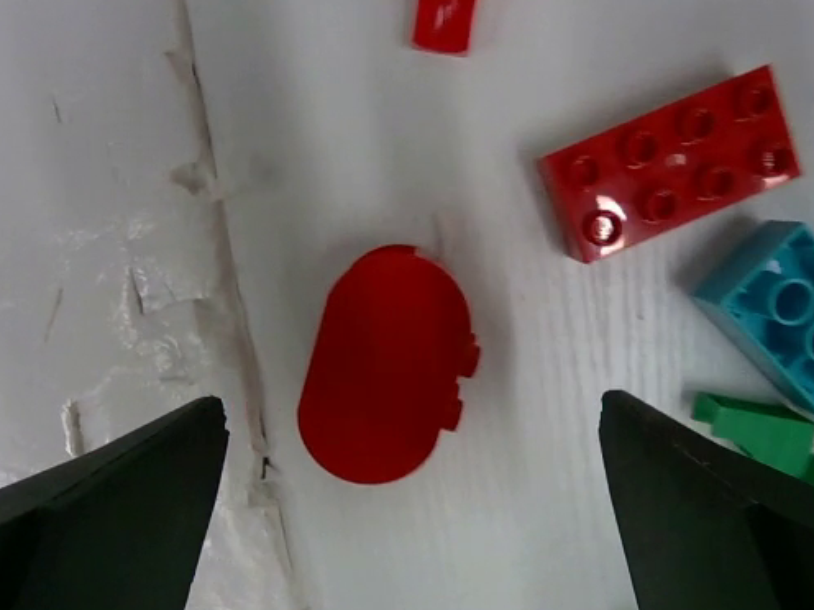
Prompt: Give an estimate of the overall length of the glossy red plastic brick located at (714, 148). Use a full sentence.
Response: The true length of the glossy red plastic brick located at (714, 148), not its pixel size, is 6.5 centimeters.

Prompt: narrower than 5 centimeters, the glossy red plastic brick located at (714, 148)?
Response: Yes

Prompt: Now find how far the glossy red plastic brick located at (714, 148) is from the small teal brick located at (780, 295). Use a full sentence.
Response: A straight line from the small teal brick located at (780, 295) to the glossy red plastic brick located at (714, 148) would be 4.7 centimeters long.

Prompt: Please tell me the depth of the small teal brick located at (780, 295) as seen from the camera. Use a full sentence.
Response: The range from the camera to the small teal brick located at (780, 295) is 18.3 centimeters.

